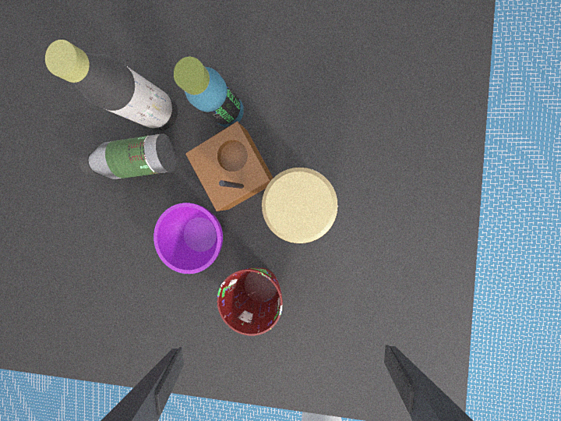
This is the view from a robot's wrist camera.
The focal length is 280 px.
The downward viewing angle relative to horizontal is 82°.
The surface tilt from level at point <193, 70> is 0°.
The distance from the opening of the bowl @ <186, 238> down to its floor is 1.5 in.
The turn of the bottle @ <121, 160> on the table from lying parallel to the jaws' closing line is 6°.
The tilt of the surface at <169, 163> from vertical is 0°.
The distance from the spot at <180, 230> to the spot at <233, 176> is 4.5 in.
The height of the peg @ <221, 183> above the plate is 2.6 in.
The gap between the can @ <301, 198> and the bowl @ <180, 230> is 2.8 in.
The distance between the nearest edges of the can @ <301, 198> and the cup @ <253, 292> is 2.1 in.
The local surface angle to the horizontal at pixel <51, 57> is 0°.
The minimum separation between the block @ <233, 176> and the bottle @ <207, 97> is 0.6 in.
